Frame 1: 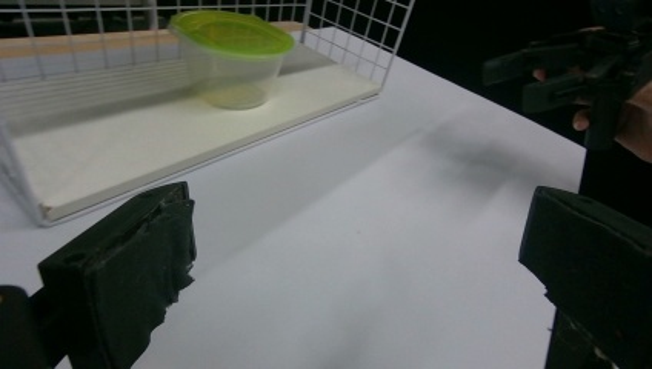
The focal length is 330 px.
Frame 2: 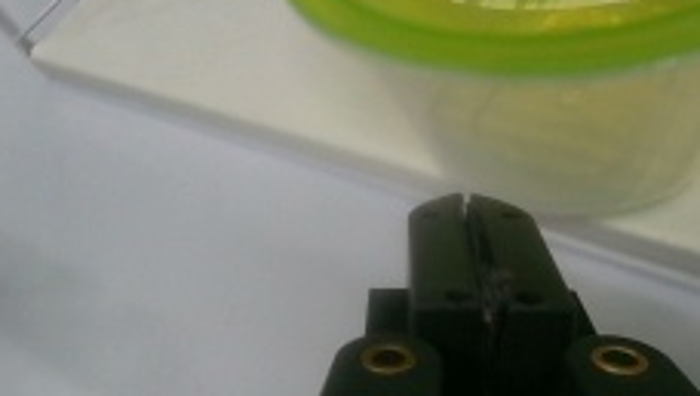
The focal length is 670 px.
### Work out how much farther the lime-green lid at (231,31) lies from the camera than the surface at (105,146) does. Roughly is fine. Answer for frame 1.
Approx. 90mm

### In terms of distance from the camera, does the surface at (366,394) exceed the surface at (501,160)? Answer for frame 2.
No

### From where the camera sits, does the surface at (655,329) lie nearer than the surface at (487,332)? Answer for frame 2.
No

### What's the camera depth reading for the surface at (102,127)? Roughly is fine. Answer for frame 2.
Approx. 239mm

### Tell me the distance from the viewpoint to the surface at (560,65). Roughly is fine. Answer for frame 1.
Approx. 329mm

